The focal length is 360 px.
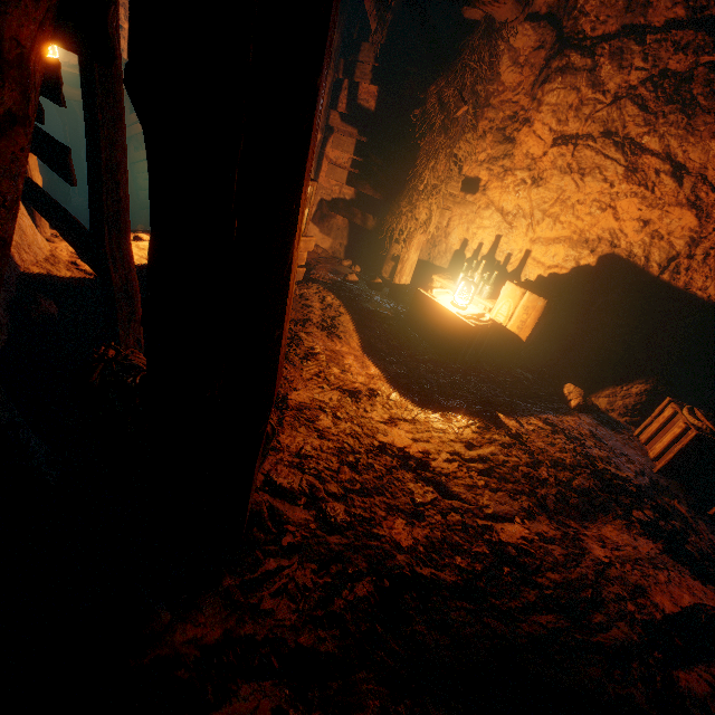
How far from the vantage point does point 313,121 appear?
1.03m

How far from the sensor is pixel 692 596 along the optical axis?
2482 millimetres

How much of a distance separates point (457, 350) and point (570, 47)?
11.5 feet

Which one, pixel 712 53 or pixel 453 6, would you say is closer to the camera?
pixel 712 53

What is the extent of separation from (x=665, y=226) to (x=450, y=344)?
8.98 feet

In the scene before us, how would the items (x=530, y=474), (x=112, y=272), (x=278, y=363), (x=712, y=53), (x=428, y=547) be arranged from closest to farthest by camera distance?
(x=278, y=363) < (x=428, y=547) < (x=112, y=272) < (x=530, y=474) < (x=712, y=53)

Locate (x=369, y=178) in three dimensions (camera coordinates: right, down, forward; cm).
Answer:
(20, -309, 616)

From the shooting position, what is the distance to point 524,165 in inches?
187

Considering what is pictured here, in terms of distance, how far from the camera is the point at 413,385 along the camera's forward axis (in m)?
4.14

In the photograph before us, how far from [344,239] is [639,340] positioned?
16.5 feet

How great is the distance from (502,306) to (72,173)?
4.68 metres

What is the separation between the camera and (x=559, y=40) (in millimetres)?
3973

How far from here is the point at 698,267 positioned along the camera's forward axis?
399 cm

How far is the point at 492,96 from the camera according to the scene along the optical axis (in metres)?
4.74

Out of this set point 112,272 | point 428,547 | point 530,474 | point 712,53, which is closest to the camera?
point 428,547

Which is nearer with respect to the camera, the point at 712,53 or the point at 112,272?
the point at 112,272

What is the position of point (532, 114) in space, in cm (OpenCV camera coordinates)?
(217, -302, 444)

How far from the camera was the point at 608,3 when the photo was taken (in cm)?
355

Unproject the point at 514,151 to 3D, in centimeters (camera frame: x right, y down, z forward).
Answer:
(208, -273, 473)

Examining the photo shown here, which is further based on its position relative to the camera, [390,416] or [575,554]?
[390,416]

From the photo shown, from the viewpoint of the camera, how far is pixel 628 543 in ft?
9.41

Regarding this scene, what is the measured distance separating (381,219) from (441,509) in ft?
16.5

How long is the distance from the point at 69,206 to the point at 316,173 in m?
11.9
